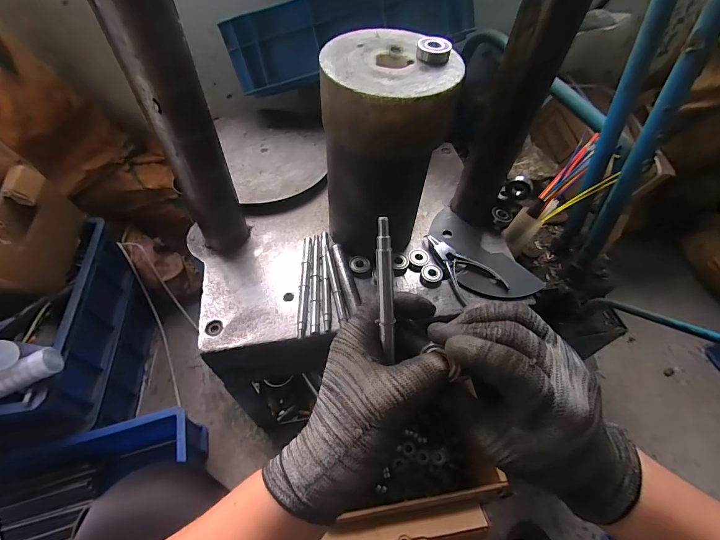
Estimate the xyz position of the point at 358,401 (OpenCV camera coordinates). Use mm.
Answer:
(-1, 85, 226)

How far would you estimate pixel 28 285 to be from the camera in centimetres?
61.1

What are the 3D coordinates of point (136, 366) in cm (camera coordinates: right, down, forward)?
(-53.6, 23.1, 83.8)

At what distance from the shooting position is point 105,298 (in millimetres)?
746

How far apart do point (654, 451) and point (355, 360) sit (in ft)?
3.136

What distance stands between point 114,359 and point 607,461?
86.6 cm

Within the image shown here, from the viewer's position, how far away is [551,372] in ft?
0.691

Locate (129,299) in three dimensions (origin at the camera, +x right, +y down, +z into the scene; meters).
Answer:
(-0.547, 0.070, 0.829)

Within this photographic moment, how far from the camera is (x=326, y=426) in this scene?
0.232 meters

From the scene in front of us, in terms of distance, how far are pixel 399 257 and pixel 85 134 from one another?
0.843 meters

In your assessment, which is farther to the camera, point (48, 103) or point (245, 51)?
point (48, 103)

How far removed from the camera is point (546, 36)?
0.365 m

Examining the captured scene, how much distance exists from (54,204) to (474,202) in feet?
2.486

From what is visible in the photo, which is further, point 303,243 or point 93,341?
point 93,341

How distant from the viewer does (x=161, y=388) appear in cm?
84.1

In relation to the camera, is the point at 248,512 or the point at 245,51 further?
the point at 245,51

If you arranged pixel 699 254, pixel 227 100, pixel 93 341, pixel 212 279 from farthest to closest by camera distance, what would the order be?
pixel 699 254 > pixel 227 100 > pixel 93 341 > pixel 212 279

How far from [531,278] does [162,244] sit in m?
0.888

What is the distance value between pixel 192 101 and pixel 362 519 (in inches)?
24.54

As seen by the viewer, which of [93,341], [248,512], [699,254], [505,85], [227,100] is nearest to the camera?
[248,512]

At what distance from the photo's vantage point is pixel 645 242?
114.0 centimetres

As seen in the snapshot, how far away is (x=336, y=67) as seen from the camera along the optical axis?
1.128 ft

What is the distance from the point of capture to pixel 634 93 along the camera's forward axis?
0.470 meters
